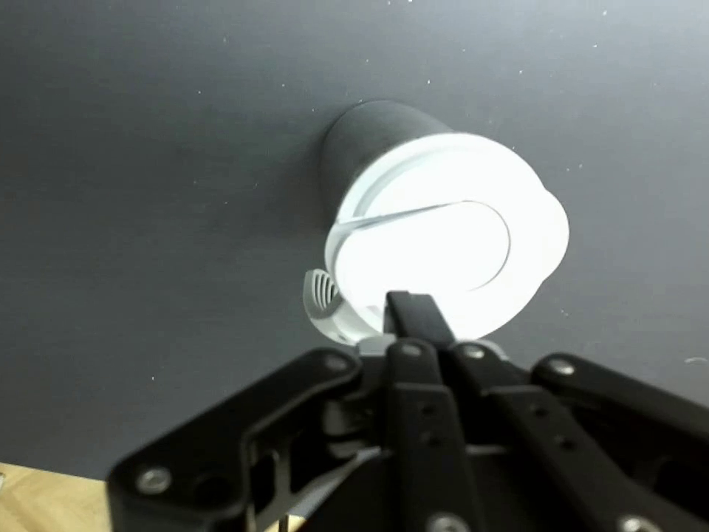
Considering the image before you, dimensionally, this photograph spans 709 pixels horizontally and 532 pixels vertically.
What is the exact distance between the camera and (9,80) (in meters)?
0.401

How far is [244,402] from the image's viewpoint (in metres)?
0.104

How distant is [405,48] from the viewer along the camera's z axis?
0.414 meters

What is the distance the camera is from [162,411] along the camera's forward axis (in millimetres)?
505

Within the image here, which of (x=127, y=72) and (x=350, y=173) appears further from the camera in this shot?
(x=127, y=72)

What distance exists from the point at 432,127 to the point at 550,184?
201mm

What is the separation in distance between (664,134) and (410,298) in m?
0.383

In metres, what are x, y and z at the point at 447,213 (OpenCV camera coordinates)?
(0.034, -0.020, 0.206)

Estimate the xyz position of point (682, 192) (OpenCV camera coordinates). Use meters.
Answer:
(0.268, -0.060, 0.467)

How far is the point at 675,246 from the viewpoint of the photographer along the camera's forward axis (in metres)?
0.482

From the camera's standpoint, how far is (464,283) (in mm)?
217

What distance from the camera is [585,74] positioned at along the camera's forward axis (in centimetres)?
43.0

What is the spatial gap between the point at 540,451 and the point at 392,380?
0.106ft

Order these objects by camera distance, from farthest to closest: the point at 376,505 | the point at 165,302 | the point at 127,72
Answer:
the point at 165,302 > the point at 127,72 > the point at 376,505

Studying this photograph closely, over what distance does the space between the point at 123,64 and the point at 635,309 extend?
476 mm

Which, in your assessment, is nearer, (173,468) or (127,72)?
(173,468)

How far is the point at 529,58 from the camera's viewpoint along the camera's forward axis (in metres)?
0.423

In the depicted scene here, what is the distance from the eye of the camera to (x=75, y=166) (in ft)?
1.396

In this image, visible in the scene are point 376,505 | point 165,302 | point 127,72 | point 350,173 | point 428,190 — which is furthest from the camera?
point 165,302

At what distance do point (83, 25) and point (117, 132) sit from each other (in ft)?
0.261

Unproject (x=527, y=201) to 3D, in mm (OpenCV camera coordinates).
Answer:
(65, -25, 212)

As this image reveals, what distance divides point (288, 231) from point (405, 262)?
259mm

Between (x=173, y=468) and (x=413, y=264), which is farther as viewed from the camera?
(x=413, y=264)
